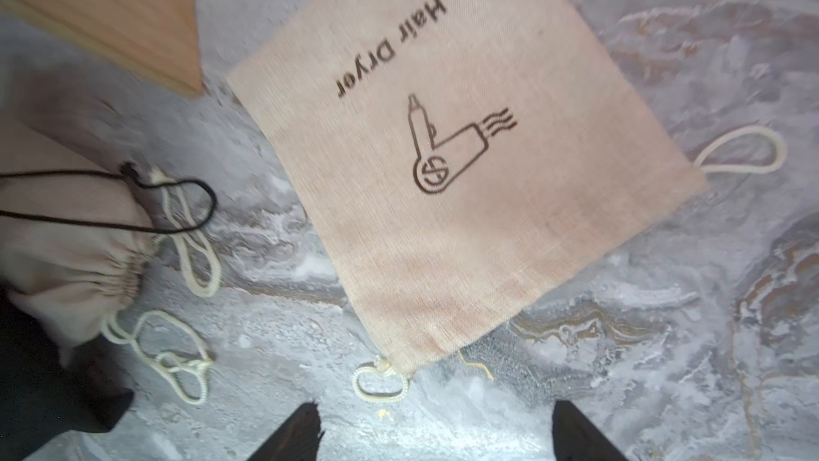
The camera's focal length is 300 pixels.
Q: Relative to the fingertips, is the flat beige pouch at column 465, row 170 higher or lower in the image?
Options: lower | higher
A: higher
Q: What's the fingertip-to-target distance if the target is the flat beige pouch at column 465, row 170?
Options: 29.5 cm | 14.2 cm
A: 14.2 cm
